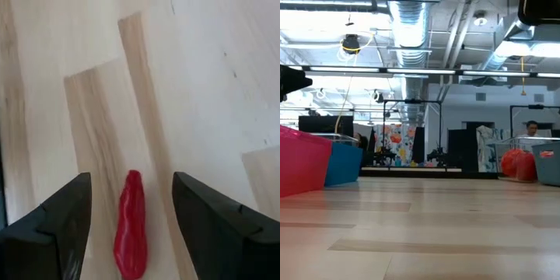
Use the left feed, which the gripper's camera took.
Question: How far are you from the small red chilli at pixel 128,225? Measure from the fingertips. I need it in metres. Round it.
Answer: The distance separating the small red chilli at pixel 128,225 from the fingertips is 0.03 m.

